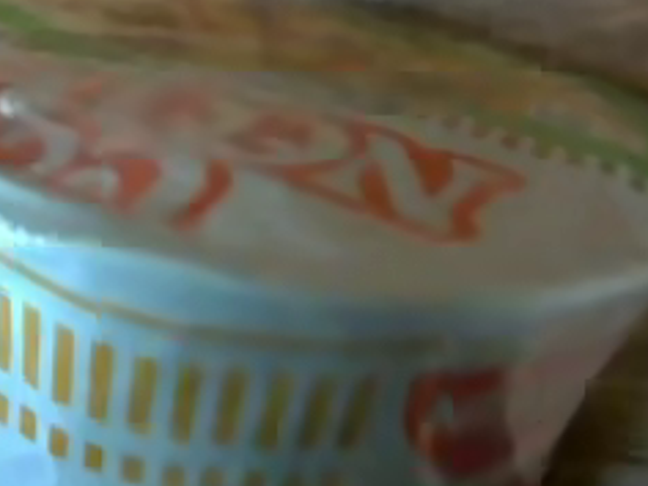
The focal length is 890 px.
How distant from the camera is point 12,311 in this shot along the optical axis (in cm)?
6.5

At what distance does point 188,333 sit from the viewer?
0.211ft

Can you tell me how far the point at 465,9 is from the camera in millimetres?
130

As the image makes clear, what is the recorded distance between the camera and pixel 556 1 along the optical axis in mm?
123

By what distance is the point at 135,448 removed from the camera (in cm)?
6.9

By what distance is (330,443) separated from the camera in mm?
72
